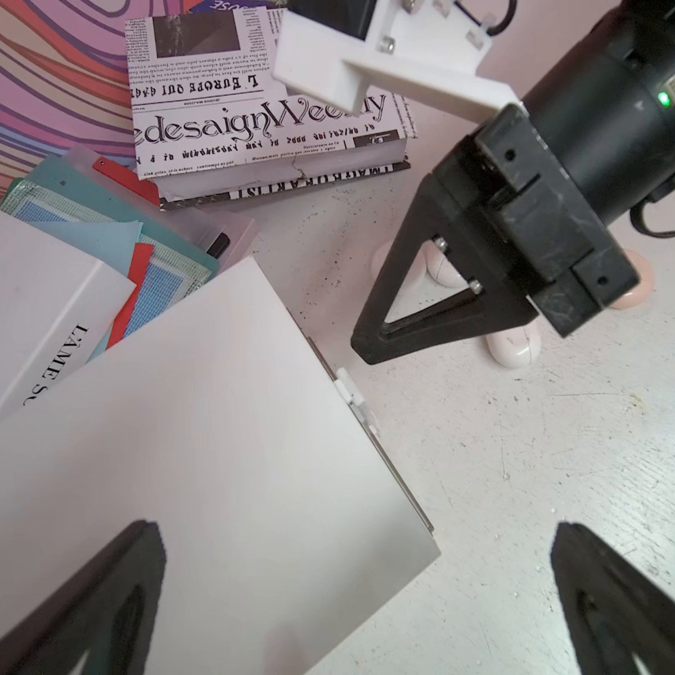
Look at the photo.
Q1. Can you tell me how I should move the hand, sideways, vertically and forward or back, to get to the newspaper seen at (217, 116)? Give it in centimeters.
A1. left by 14.4 centimetres, up by 9.6 centimetres, forward by 33.0 centimetres

